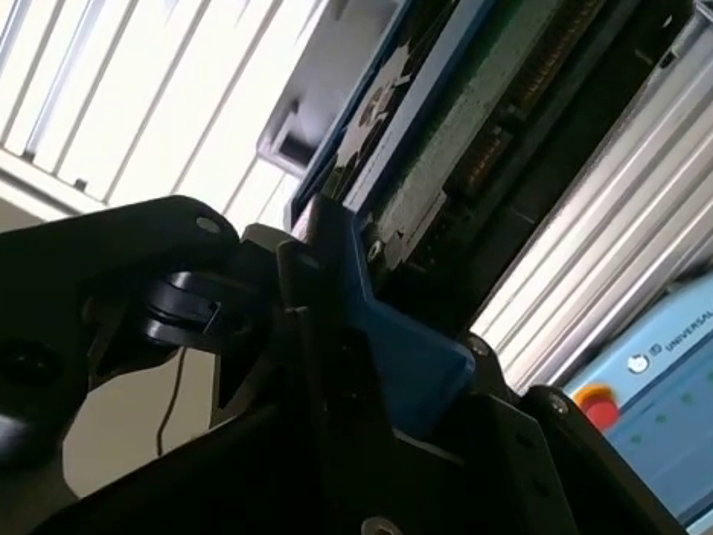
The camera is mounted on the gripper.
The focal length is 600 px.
> Depth to point x=593, y=273, please. I need it in cm. Roughly is fine.
49 centimetres.
> Work out which of point x=639, y=66 and point x=631, y=442 is closer to the camera.
Point x=639, y=66.
> So which is further, point x=421, y=355 or point x=186, y=58?
Point x=186, y=58.
> What's the camera depth reading for point x=564, y=471? I need it in cm. Roughly is fine.
11 centimetres.
> What's the range from the camera to point x=706, y=200? I need it in cm. Roughly is fine.
47 centimetres.
> Could you tell me how far apart point x=706, y=200 and point x=639, y=66 really are? I need it in cm. Roughly is fine.
43 centimetres.
